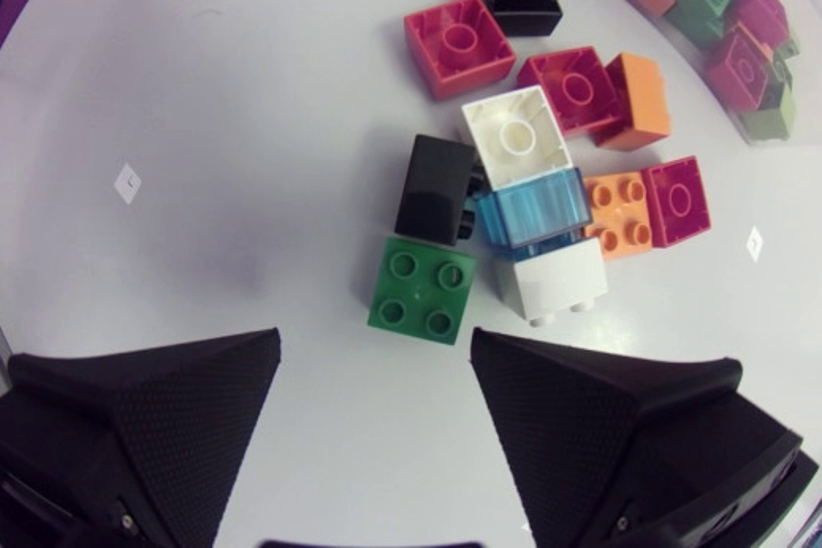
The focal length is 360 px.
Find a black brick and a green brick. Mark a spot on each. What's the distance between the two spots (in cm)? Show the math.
Black brick: pixel (439, 190), depth ≈ 10.7 cm
Green brick: pixel (423, 289), depth ≈ 12.0 cm
Offset across the image ≈ 3.1 cm
Depth offset = 12.0 - 10.7 = 1.3 cm
Total distance = √(offset across the image² + depth offset²) = √(3.1² + 1.3²) = 3.4 cm
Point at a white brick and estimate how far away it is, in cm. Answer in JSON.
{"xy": [553, 279], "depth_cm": 10.4}
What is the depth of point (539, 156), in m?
0.113
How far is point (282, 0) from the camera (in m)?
0.143
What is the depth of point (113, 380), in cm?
4.1
